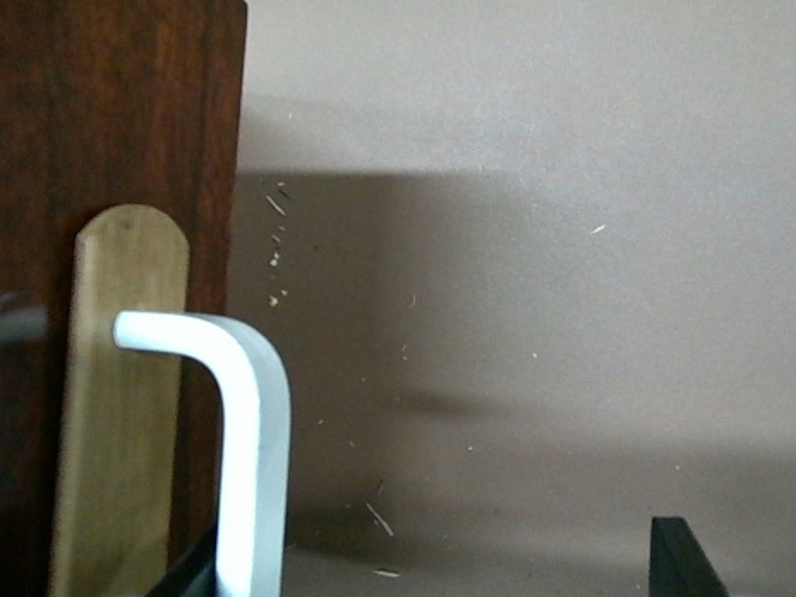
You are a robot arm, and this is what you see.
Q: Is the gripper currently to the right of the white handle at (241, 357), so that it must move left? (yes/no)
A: yes
